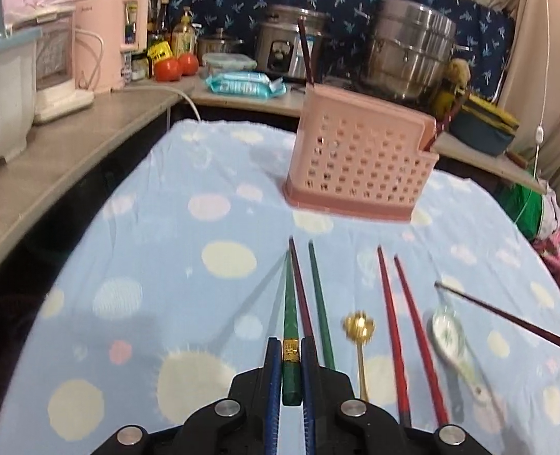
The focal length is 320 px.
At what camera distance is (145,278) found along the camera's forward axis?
269 millimetres

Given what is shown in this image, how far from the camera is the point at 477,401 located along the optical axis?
0.703ft

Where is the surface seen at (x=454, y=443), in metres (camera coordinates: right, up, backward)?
(0.041, -0.050, -0.054)

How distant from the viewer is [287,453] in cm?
17.1

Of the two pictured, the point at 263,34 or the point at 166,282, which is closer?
the point at 166,282

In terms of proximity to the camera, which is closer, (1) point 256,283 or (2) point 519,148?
(1) point 256,283

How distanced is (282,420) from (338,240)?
8.53 inches

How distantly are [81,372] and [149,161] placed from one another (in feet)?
1.09

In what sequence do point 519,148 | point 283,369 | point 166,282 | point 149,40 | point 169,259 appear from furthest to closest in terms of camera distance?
1. point 519,148
2. point 149,40
3. point 169,259
4. point 166,282
5. point 283,369

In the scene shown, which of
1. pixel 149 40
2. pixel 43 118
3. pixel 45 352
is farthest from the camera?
pixel 149 40

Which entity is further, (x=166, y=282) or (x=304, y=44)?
(x=304, y=44)

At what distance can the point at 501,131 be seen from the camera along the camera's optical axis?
2.464ft

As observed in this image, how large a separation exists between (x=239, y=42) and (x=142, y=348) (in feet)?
3.75

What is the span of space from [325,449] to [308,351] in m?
0.05

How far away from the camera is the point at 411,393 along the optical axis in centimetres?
21.9

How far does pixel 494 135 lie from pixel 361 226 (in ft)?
2.33

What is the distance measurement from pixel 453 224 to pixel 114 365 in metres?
0.49

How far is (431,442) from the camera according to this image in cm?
5.9

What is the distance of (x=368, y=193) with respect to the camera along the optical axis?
0.40 metres

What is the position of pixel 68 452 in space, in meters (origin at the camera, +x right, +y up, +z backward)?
(-0.144, -0.142, -0.136)

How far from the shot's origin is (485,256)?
1.315ft

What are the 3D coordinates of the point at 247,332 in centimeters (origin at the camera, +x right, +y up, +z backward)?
(-2.7, -8.4, -24.5)

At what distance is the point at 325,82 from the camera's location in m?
1.09
